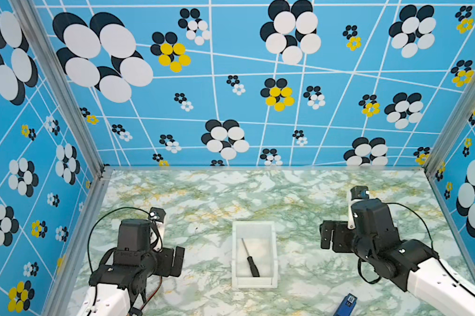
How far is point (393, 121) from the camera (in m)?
1.125
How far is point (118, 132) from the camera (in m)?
1.154
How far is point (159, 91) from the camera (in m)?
1.041
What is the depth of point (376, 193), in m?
1.154
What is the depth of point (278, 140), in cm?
119.0
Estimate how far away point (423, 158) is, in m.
1.231
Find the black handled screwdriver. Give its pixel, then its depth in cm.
(255, 271), 95.7 cm
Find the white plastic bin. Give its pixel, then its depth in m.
(260, 238), 1.040 m
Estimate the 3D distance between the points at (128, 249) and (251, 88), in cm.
62.8
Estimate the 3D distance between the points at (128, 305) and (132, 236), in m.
0.127
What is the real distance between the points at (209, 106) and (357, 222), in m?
0.633
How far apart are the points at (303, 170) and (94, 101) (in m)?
0.715
